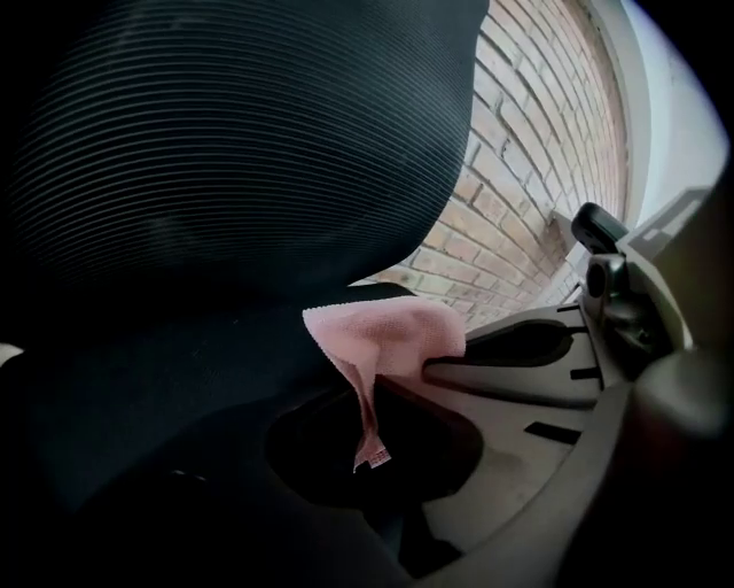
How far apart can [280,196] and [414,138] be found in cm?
9.7

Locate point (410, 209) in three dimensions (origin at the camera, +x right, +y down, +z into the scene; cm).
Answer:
(3.8, -7.1, 14.2)

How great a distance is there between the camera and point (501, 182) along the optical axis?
28.1 centimetres

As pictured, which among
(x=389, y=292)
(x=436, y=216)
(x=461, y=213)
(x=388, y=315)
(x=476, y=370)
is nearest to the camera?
(x=476, y=370)

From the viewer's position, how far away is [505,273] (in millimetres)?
501

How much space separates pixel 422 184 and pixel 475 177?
25.7 centimetres

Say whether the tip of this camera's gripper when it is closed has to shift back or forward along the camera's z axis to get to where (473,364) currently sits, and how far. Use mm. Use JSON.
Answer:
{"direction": "back", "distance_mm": 26}

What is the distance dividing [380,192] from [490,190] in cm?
33.9

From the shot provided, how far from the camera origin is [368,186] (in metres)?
0.11

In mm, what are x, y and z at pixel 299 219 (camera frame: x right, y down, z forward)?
(-44, -47, 106)

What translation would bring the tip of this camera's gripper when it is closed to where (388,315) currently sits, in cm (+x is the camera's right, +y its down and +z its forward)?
(0.7, -3.6, 0.7)

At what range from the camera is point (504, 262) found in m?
0.46

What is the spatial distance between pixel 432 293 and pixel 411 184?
398mm

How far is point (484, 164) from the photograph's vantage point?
25.3 centimetres

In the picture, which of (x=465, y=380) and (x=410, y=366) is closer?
(x=465, y=380)

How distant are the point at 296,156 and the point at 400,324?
12.3 centimetres

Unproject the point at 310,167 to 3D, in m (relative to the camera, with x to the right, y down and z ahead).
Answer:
(-0.032, -0.069, 0.083)

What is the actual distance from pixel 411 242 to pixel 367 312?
0.373 feet

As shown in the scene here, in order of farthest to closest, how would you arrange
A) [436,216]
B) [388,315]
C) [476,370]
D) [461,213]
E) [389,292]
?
[461,213], [389,292], [436,216], [388,315], [476,370]

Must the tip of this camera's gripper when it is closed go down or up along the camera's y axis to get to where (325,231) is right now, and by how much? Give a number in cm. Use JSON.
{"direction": "up", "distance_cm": 9.8}

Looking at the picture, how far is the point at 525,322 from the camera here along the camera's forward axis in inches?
3.85

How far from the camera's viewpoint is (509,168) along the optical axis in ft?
0.85

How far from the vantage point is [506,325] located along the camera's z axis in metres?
0.10

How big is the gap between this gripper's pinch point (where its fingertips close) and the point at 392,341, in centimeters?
2.3

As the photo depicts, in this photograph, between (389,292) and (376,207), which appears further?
(389,292)

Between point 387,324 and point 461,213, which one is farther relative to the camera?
point 461,213

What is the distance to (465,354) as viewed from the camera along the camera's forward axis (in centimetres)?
11.0
